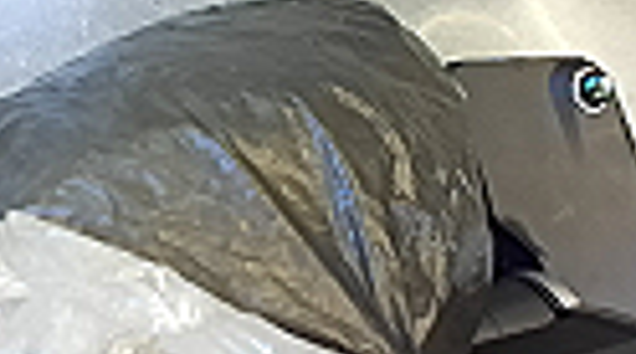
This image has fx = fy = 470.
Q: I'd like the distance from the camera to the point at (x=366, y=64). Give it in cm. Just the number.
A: 21.7
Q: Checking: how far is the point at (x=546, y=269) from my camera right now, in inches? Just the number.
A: 19.5
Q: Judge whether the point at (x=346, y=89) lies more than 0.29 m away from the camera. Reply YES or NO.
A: NO.
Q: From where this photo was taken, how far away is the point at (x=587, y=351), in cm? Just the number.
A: 28.1
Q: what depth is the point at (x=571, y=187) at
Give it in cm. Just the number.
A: 54.0
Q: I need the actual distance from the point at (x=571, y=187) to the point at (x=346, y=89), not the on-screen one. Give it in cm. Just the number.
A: 45.2
